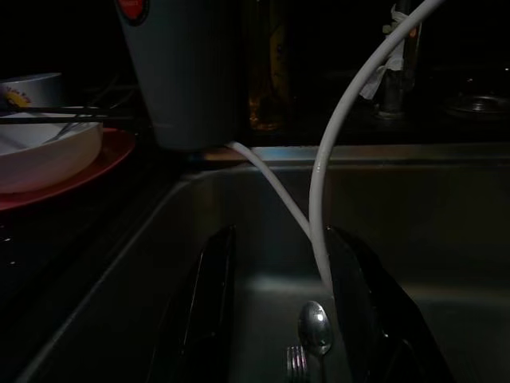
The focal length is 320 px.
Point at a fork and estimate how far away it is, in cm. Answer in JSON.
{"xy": [296, 361], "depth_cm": 38.1}
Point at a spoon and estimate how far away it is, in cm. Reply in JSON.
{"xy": [314, 327], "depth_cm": 40.5}
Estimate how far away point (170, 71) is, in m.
0.339
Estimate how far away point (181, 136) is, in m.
0.373
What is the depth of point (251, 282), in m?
0.452
